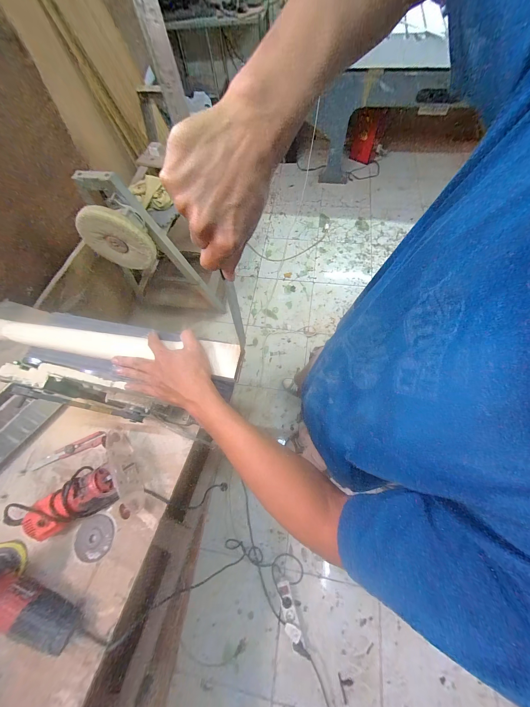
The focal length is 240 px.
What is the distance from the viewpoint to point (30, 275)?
1.014 meters

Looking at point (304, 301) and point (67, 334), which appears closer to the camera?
point (67, 334)

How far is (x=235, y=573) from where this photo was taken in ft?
3.313

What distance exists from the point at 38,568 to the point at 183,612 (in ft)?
2.512

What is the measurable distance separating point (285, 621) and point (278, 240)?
6.916 ft

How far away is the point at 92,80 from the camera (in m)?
1.169

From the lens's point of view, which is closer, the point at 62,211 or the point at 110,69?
the point at 62,211

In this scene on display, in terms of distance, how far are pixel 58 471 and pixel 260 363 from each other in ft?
3.308

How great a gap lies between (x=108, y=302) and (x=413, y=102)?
221.5 cm

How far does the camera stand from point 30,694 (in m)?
0.443

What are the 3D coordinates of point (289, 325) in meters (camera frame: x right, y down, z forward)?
(0.158, -0.181, 1.523)

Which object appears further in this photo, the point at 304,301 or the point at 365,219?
the point at 365,219

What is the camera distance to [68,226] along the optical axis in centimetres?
104.6

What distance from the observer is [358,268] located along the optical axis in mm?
1685

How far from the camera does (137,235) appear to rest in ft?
2.821

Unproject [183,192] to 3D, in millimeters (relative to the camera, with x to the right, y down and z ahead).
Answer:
(-64, -125, 185)

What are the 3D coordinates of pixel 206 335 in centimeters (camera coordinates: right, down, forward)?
(-39.3, -12.4, 160.5)

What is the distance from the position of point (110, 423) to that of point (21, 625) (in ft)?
1.221

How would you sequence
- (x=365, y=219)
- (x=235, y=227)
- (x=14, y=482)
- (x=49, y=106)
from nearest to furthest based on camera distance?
(x=235, y=227) < (x=14, y=482) < (x=49, y=106) < (x=365, y=219)

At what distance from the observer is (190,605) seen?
0.979 m

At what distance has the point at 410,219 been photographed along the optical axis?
1.823 meters

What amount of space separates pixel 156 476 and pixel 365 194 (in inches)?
90.15

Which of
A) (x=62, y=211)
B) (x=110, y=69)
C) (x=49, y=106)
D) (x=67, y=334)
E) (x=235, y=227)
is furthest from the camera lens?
(x=110, y=69)
